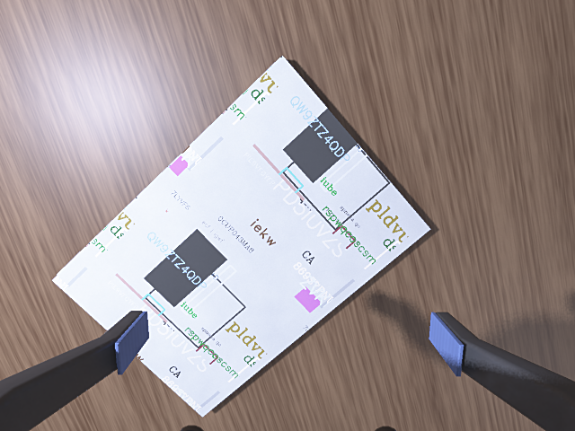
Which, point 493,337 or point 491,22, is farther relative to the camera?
point 493,337

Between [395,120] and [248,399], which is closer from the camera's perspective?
[395,120]

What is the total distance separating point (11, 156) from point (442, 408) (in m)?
0.40

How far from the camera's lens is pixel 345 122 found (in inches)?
10.38

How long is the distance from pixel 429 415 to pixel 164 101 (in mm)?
333

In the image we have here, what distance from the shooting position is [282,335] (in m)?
0.28

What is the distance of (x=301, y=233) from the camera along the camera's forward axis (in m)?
0.27

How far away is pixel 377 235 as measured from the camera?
267mm

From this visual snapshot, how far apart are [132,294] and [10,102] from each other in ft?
0.54

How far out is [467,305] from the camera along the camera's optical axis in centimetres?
29.2

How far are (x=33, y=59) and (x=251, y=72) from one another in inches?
6.00

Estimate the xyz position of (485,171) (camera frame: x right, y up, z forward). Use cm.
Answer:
(14.7, 3.2, 27.1)

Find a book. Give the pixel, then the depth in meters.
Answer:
(244, 240), 0.268 meters

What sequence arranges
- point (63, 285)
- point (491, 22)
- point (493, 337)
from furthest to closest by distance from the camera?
point (493, 337) → point (63, 285) → point (491, 22)

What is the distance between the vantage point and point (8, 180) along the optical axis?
272mm

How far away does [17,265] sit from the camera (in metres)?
0.28

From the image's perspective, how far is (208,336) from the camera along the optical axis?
284 millimetres

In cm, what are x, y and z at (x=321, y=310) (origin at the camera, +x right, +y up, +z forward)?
(2.6, -7.3, 27.9)
